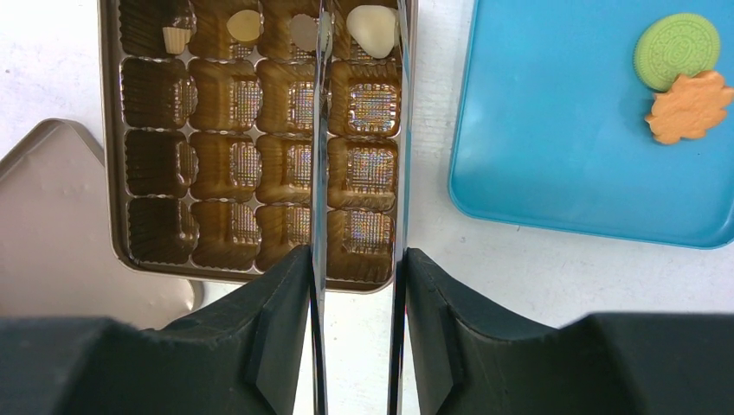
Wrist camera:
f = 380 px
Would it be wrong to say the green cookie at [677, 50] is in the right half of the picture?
no
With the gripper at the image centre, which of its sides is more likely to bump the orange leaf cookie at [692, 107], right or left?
right
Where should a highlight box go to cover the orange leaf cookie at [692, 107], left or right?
right
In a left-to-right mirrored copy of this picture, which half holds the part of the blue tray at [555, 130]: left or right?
left
